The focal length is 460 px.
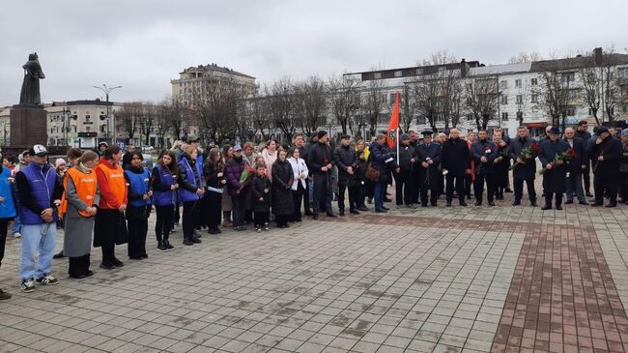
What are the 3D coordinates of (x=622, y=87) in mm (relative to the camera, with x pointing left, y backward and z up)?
(-28755, -43156, 8280)

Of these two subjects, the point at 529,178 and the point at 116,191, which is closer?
the point at 116,191

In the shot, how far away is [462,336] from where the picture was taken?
4379 mm

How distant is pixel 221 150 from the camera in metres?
11.0

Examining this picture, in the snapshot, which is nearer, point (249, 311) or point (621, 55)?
point (249, 311)

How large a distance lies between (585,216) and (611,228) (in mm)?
1475

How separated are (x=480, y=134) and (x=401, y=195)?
2775 millimetres

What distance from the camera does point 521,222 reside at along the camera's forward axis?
10070 millimetres

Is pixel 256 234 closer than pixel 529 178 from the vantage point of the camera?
Yes

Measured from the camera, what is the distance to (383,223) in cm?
1046

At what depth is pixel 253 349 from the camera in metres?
4.19

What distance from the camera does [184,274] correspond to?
6781 mm

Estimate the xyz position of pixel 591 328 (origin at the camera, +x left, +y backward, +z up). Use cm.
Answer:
(-271, -452, -148)

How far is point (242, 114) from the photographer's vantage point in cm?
5938

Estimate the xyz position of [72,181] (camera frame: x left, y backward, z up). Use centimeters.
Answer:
(340, -653, -7)

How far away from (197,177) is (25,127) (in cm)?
1929

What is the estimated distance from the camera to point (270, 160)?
11.1m

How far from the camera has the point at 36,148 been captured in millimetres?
6312

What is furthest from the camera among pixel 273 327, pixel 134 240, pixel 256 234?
pixel 256 234

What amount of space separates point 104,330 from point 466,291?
4.12 m

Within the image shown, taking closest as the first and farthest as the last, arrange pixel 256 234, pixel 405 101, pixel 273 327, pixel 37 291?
1. pixel 273 327
2. pixel 37 291
3. pixel 256 234
4. pixel 405 101

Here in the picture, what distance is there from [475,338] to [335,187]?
375 inches

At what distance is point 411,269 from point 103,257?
4.73m
